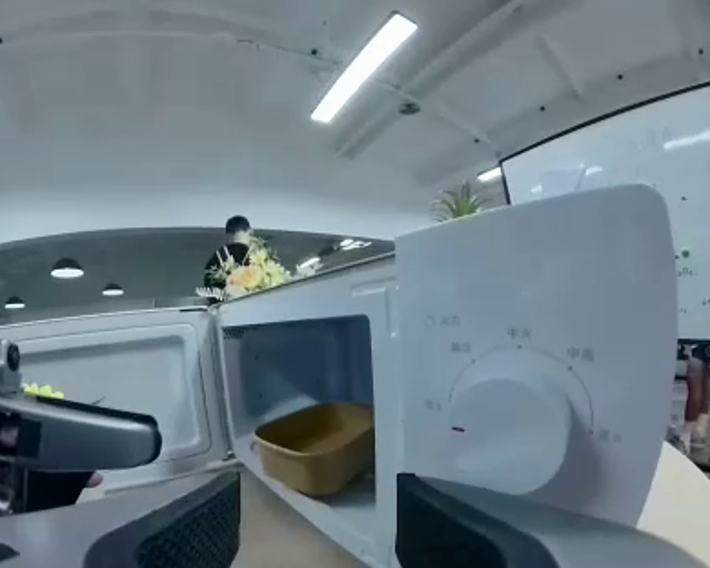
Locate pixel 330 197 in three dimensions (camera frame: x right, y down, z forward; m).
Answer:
(-0.315, -1.176, 3.746)

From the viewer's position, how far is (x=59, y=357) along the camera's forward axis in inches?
8.81

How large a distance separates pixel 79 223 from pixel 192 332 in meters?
3.103

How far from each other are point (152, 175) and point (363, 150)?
2742 millimetres

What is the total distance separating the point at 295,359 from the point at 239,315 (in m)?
0.188

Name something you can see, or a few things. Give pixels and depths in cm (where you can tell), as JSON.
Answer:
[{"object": "open white microwave", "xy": [530, 368], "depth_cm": 7.7}, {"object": "tan food container", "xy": [315, 445]}]

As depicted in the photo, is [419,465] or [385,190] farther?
[385,190]

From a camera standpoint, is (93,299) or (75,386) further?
(93,299)

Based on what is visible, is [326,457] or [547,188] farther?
[547,188]

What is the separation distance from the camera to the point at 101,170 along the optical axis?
212.2 cm

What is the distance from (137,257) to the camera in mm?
2858

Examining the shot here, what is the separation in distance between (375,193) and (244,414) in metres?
4.163

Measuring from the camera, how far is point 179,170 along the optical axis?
8.567 ft

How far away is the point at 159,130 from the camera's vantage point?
8.038ft

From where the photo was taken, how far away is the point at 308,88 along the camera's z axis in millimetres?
2745

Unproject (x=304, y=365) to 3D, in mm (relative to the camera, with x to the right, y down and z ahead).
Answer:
(-90, 147, 480)

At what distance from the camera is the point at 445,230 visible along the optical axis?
0.342ft

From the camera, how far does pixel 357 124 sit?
11.315 feet
